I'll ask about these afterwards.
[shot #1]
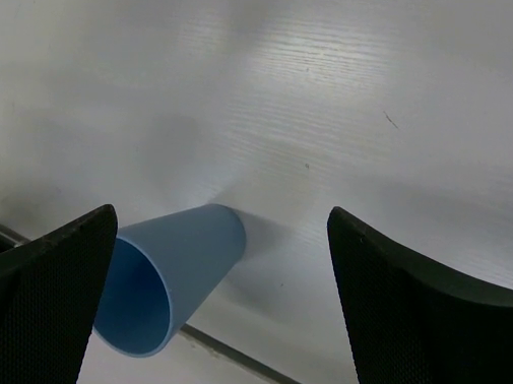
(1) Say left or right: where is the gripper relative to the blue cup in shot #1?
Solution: right
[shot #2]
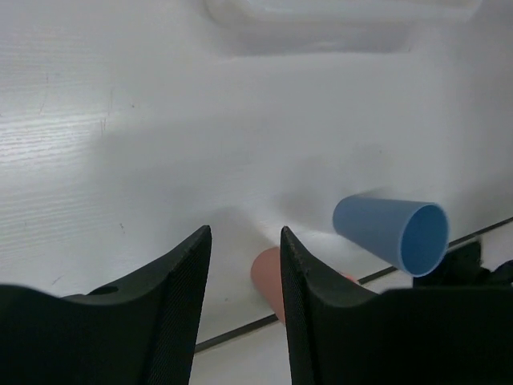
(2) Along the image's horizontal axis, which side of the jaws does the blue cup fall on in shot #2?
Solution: right
